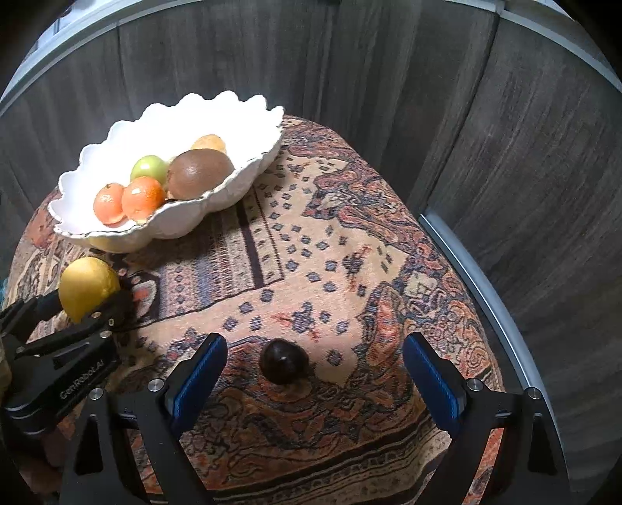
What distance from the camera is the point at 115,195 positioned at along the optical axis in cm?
16.9

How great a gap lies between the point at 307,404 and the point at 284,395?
0.015m

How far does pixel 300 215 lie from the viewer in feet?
0.721

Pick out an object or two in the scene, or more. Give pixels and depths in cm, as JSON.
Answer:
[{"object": "small round desk", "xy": [350, 241], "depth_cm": 19.1}]

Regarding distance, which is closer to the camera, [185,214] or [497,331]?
[185,214]

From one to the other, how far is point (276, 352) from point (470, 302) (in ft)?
0.577

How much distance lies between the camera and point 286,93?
0.446 meters

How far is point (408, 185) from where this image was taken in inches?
13.52

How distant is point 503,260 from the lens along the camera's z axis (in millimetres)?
228

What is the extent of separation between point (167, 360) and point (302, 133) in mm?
335

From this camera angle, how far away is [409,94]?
0.853 ft

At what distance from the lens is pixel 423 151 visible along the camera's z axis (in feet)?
0.946

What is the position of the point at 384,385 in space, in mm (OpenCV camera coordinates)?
(43, 73, 130)

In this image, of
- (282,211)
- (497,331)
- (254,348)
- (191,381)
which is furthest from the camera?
(497,331)

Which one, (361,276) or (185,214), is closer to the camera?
(185,214)

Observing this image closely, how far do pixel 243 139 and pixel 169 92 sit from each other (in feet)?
0.997

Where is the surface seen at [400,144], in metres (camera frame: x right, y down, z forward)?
(0.135, -0.192, 0.322)

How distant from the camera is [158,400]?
57 mm
